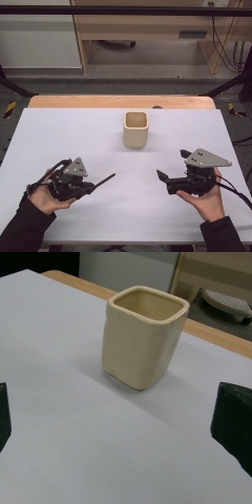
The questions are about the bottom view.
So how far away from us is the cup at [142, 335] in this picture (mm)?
About 254 mm.
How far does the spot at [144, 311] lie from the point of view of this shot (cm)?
Somewhere near 32 cm.
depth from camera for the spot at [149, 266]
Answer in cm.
It's roughly 146 cm from the lens.
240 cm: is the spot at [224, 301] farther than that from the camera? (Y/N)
N
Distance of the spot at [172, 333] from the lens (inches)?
Looks like 11 in.
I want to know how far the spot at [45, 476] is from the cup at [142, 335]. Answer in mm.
Roughly 176 mm in a straight line.
